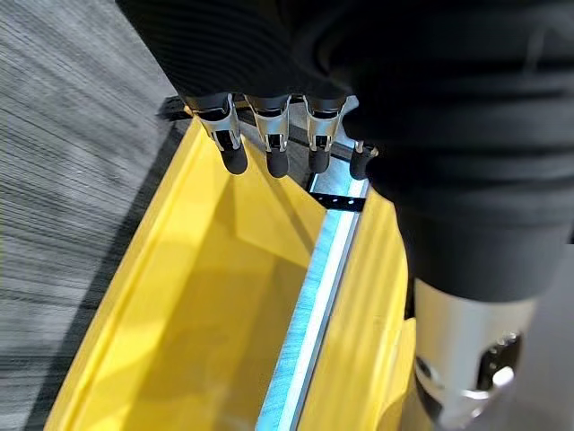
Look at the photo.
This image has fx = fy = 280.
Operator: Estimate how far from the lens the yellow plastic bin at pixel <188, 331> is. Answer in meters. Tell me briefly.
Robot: Roughly 0.411 metres from the viewpoint.
